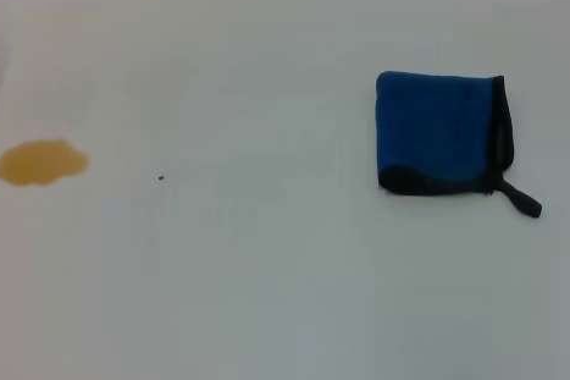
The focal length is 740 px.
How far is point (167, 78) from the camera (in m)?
0.645
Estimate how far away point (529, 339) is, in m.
0.520
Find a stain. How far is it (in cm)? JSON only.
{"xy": [42, 163], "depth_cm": 59.5}
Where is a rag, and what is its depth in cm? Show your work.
Position in the image: (437, 128)
Opposite edges: (376, 140), (512, 147)
Size in pixels = √((512 - 376)² + (147 - 140)²) = 136 px
Real size ≈ 11.0 cm
Depth = focal length · real size / size in pixels = 740 · 11.0 / 136 = 59.9 cm
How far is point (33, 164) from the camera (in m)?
0.595
